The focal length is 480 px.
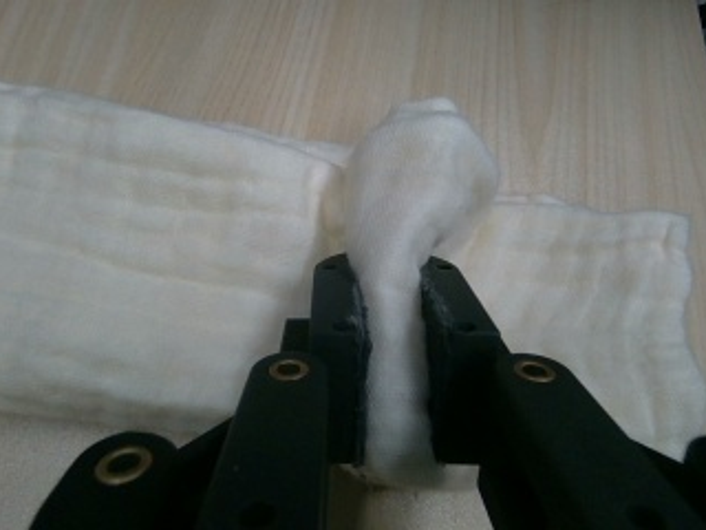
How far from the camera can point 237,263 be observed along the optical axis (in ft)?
0.382

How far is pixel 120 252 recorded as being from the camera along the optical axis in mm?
113

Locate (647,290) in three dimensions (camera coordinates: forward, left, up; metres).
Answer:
(0.121, -0.074, -0.006)

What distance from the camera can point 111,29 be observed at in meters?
0.136

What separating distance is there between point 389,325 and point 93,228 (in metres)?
0.077

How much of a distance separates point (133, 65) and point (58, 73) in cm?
2.0

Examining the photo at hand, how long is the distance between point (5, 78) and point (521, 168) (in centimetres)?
14.5

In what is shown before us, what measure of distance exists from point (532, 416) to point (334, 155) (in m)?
0.084

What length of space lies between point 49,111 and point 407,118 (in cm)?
9.3

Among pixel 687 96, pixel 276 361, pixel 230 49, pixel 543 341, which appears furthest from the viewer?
pixel 687 96

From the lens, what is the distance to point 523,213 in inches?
4.52

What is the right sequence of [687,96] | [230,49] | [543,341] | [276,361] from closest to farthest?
[276,361] < [543,341] < [230,49] < [687,96]

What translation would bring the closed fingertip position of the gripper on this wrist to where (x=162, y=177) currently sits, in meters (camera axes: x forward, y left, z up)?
(0.008, 0.055, 0.030)

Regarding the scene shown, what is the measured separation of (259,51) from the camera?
14.1 centimetres

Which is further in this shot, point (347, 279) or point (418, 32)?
point (418, 32)

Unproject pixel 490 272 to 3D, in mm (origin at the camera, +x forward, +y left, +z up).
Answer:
(109, -31, -2)

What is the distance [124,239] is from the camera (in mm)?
114

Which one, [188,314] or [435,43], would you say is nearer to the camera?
[188,314]

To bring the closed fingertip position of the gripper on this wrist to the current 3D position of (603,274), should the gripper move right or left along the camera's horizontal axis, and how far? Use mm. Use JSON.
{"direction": "right", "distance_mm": 51}

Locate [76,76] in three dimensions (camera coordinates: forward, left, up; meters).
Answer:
(0.128, 0.076, 0.052)

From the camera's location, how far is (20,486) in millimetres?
93

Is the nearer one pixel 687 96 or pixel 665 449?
pixel 665 449

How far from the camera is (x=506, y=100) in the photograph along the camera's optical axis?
0.495 ft

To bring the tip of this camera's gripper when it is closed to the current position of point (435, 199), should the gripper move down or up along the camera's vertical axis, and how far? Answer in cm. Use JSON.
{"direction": "up", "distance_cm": 2.1}

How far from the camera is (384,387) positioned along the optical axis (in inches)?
3.29

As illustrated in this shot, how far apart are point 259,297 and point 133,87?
0.232 ft

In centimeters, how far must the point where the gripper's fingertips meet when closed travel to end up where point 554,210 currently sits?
4.7
